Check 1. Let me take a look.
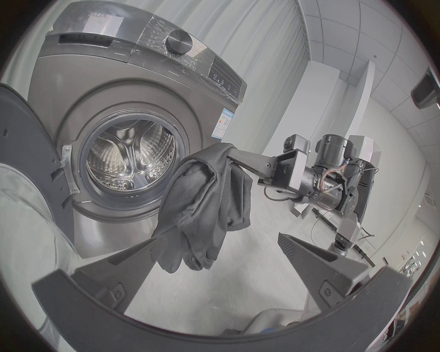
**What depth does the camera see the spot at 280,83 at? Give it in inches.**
about 54.6 inches

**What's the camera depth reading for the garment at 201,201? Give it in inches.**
about 5.3 inches

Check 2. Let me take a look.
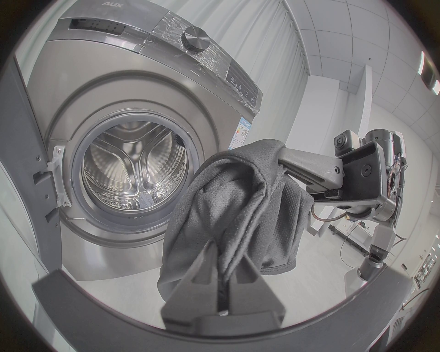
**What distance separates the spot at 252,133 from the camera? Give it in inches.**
about 52.9 inches

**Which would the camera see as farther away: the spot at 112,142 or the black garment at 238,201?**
the spot at 112,142

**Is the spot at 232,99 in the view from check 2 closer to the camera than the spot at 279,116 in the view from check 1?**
yep

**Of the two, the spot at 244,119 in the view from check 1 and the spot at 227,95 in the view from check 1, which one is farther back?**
the spot at 244,119 in the view from check 1

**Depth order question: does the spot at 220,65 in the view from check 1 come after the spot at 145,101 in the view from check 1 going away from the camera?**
yep

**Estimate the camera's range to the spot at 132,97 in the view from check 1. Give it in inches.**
about 7.6 inches

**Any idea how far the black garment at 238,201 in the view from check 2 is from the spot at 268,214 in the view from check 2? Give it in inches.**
about 1.0 inches

